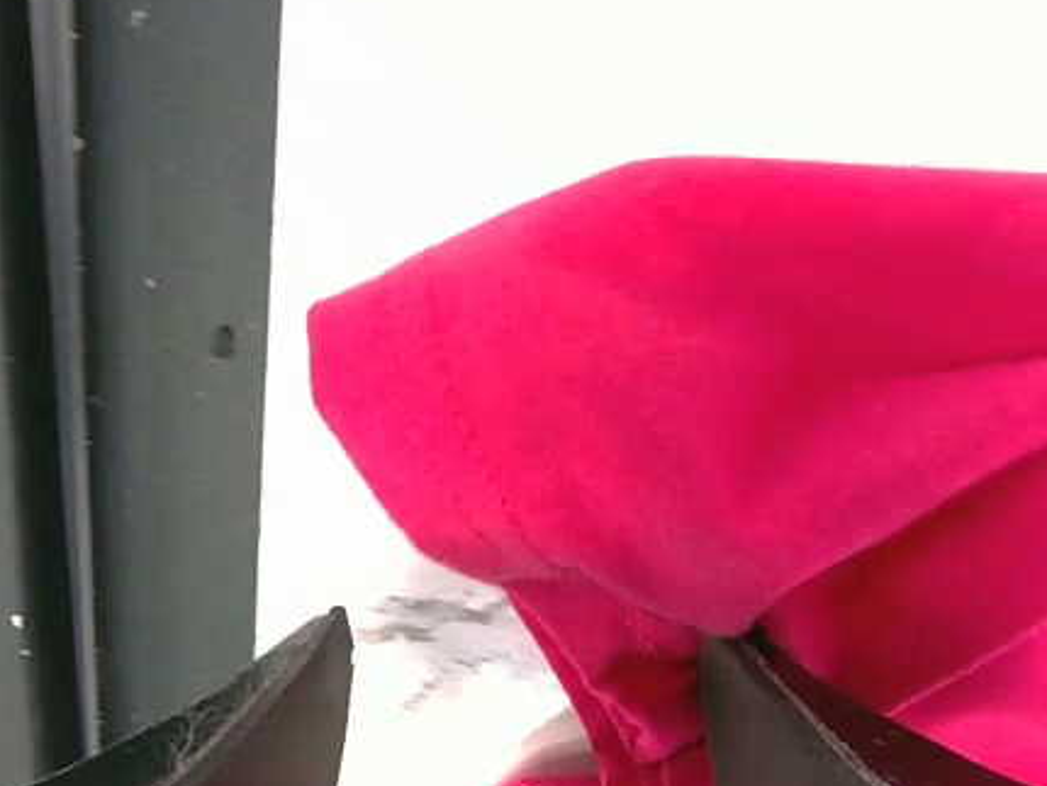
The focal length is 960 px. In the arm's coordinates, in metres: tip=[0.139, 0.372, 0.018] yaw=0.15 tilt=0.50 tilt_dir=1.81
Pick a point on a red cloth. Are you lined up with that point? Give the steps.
Red cloth: pixel (970, 434)
Spot straight below the gripper: (524, 643)
Offset right in the image: about 0.059 m
Offset up in the image: about 0.038 m
Image right, in the arm's axes = (cos(yaw), sin(yaw)) = (cos(0.15), sin(0.15)) = (0.989, 0.149)
Image up, in the arm's axes = (-sin(yaw), cos(yaw)) = (-0.149, 0.989)
Move = offset right * image right + offset up * image up = 0.059 * (0.989, 0.149) + 0.038 * (-0.149, 0.989) = (0.053, 0.046) m
New position = tip + move = (0.139, 0.372) + (0.053, 0.046) = (0.192, 0.418) m
Distance to move = sqrt(0.053^2 + 0.046^2) = 0.070 m
Lined up (within 0.02 m)? 0.070 >= 0.02, so no
